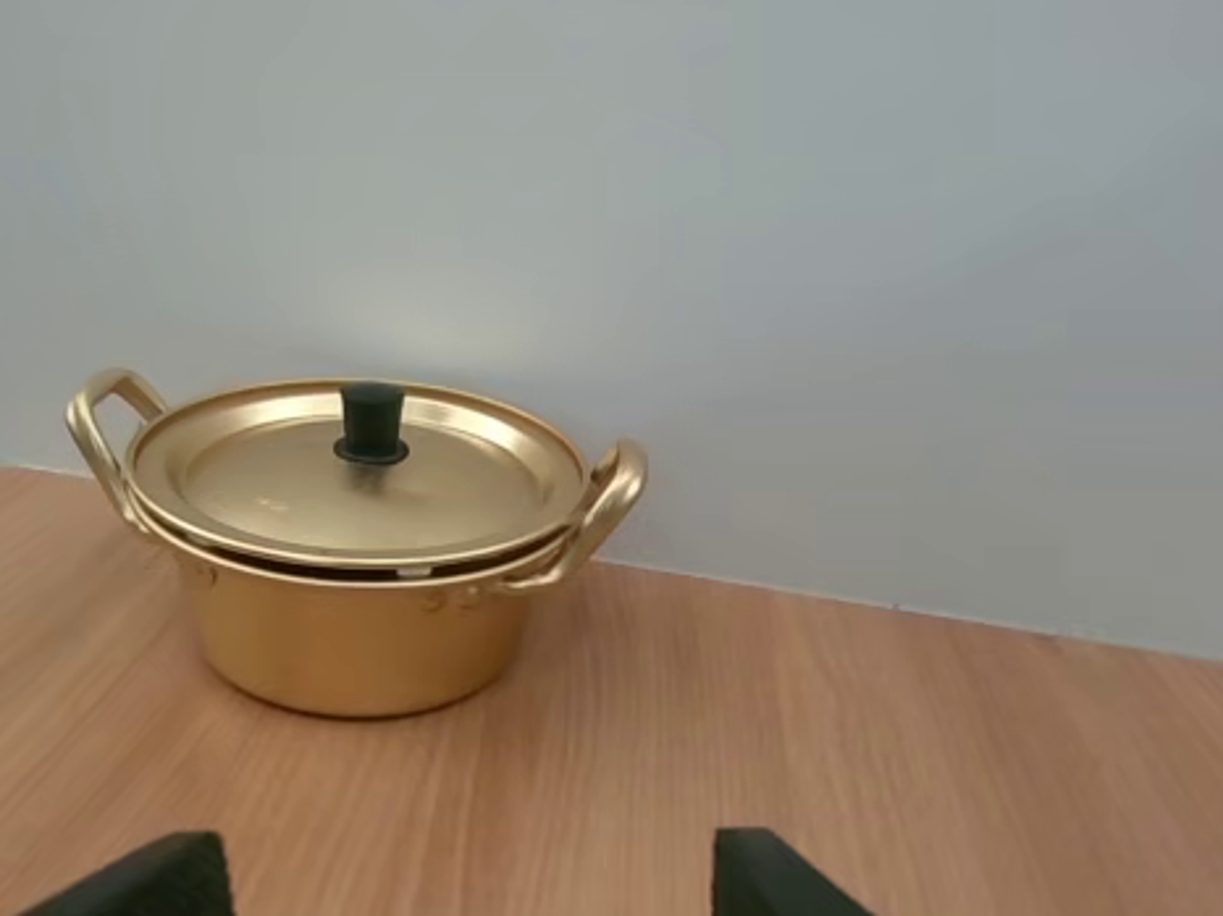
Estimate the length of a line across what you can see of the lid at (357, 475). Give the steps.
Physical size ≈ 16.1 cm
Edge pixels: (132, 475), (586, 475)
Size in the image = 586 - 132 = 454 px
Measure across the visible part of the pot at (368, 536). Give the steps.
Physical size ≈ 11.7 cm
Edge pixels: (344, 715), (359, 385)
Size in the image = sqrt((359 - 344)^2 + (715 - 385)^2) = 330 px
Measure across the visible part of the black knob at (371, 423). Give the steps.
Physical size ≈ 2.8 cm
Edge pixels: (371, 384), (371, 463)
Size in the image = 463 - 384 = 79 px
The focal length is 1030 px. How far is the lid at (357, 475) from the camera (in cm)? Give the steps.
Depth = focal length * physical size / size in the image = 1030 * 16.1 / 454 = 36.5 cm
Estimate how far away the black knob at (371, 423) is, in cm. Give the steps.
Depth = focal length * physical size / size in the image = 1030 * 2.8 / 79 = 36.5 cm
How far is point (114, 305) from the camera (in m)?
0.458
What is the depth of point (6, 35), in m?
0.404
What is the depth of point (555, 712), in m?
0.385
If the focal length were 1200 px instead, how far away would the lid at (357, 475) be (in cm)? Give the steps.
Depth = focal length * physical size / size in the image = 1200 * 16.1 / 454 = 42.6 cm
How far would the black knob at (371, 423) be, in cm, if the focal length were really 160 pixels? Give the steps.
Depth = focal length * physical size / size in the image = 160 * 2.8 / 79 = 5.7 cm
